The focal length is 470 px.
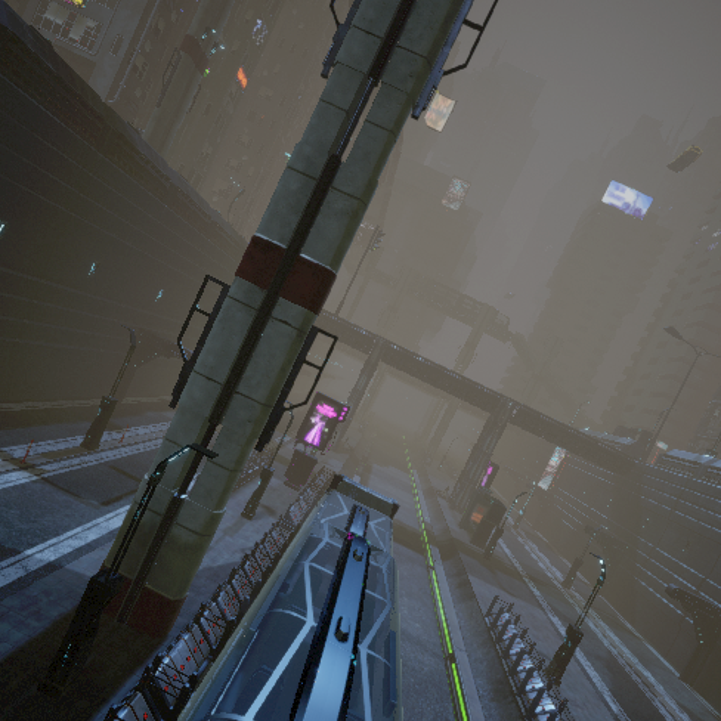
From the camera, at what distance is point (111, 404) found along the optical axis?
2078 centimetres

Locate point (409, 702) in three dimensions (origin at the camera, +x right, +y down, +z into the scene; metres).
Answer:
(1.69, 11.68, 15.15)

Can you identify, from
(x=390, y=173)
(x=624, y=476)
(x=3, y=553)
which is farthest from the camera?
(x=390, y=173)

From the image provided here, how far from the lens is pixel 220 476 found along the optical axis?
11.5 metres

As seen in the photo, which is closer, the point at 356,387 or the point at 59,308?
the point at 59,308

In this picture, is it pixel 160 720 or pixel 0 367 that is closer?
pixel 160 720

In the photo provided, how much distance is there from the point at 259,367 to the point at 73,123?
15.5m

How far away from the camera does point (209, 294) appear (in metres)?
36.5

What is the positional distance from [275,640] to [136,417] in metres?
24.2

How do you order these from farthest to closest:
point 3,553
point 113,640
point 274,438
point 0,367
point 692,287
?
point 692,287 > point 274,438 > point 0,367 > point 3,553 > point 113,640

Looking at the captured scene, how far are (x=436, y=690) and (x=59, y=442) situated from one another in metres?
18.3

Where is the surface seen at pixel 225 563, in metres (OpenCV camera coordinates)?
(-4.87, 7.37, 16.51)

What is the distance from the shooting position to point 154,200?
2580 centimetres

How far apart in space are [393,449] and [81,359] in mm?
57937

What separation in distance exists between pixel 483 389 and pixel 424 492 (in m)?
14.6

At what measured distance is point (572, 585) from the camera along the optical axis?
37.1 m

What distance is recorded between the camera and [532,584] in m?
32.2

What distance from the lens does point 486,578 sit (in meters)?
28.7

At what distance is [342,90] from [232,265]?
92.3ft

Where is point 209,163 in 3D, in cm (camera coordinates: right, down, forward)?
(-1466, -1885, 4777)

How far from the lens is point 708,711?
23586 mm

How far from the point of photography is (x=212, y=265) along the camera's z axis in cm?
3493
